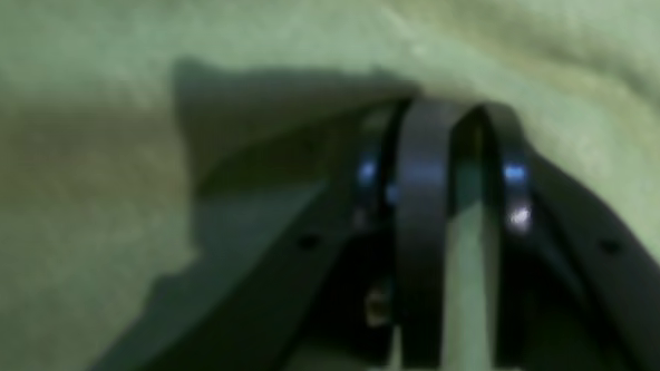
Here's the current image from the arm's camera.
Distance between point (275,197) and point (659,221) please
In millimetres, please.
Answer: ~83 millimetres.
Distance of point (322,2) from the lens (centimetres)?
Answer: ~11.8 centimetres.
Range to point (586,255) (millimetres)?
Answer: ~74 millimetres.
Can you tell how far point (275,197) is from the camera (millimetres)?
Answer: ~118 millimetres.
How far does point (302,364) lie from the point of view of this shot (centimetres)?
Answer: ~7.0 centimetres.
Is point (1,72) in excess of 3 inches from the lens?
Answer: Yes.
